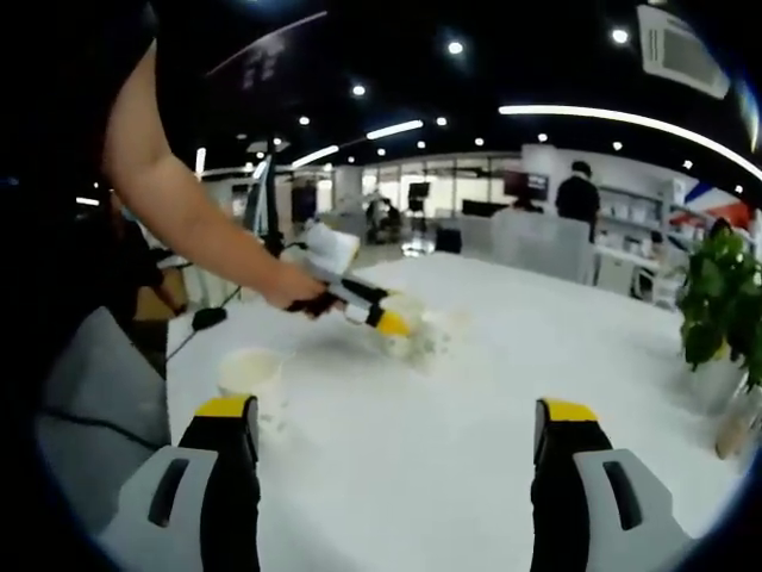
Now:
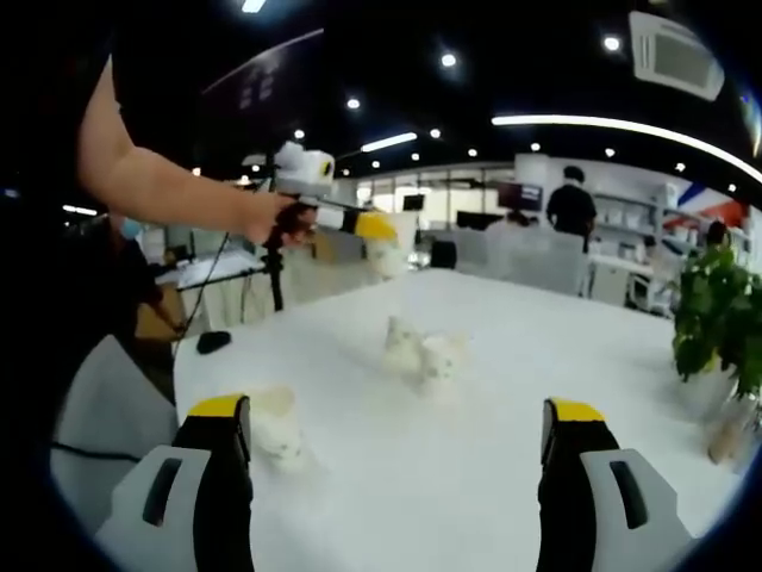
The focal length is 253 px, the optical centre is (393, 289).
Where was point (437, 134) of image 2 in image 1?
[444, 122]
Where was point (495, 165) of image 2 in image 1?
[502, 154]
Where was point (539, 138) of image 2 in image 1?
[547, 129]
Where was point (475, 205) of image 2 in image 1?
[481, 194]
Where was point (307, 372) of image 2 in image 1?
[301, 347]
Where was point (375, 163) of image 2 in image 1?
[381, 151]
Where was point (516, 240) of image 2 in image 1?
[522, 226]
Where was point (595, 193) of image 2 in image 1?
[602, 186]
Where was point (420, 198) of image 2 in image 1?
[426, 186]
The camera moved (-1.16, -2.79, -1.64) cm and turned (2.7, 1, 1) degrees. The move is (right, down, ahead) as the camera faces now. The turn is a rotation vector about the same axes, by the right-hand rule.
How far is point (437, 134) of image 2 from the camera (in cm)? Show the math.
Same point in image 1: (444, 122)
Lens distortion: too large to triangulate
Depth ≈ 368.8 cm
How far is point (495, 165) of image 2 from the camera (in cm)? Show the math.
Same point in image 1: (502, 154)
Lens distortion: too large to triangulate
Depth ≈ 483.1 cm
